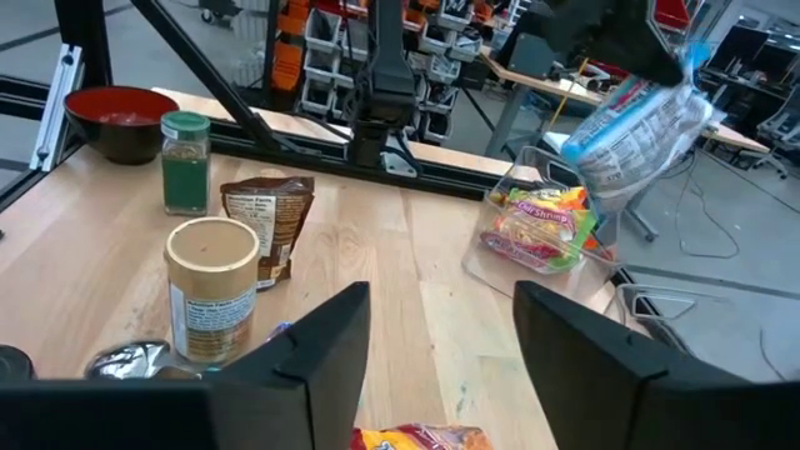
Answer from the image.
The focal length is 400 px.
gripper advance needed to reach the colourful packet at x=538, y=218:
350 mm
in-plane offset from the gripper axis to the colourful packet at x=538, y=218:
148 mm right, then 98 mm down
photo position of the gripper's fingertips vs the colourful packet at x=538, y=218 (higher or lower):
lower
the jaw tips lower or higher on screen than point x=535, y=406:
higher
